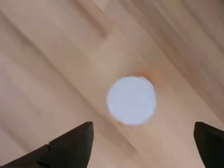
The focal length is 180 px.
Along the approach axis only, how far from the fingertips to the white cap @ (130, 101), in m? About 0.048 m.
